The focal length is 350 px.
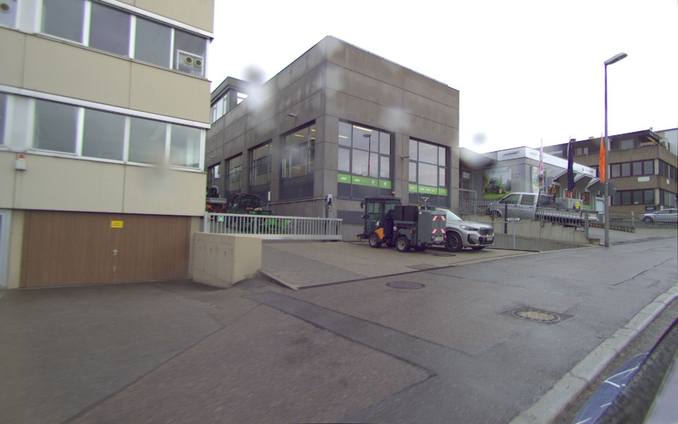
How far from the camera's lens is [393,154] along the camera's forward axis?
18274 millimetres

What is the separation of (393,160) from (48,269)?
1453cm

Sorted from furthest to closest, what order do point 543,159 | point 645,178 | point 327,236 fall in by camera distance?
1. point 645,178
2. point 543,159
3. point 327,236

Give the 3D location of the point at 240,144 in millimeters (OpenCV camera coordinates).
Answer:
(-6509, -4214, 24198)

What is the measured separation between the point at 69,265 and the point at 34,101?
459 centimetres

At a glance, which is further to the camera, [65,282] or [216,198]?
[216,198]

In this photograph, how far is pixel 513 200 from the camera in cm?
1886

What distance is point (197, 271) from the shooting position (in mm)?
10497

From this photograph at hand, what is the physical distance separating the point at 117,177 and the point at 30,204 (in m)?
2.23

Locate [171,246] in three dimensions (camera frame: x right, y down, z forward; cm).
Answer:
(-556, 126, 1197)

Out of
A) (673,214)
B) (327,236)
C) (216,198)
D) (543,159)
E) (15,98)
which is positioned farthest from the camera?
(673,214)

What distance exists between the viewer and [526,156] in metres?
28.1

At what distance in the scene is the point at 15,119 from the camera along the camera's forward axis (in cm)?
969

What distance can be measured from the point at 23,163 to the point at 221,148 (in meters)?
18.2

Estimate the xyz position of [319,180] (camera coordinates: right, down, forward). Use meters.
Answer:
(-0.69, -1.17, 15.74)

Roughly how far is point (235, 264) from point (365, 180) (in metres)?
10.3

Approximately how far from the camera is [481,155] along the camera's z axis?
29124 millimetres

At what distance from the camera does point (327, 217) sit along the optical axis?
608 inches

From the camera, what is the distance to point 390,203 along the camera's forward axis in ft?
44.0

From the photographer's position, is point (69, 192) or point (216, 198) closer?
point (69, 192)

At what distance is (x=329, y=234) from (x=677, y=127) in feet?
181

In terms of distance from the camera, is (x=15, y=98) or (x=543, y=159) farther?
(x=543, y=159)

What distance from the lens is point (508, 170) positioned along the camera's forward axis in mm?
28995
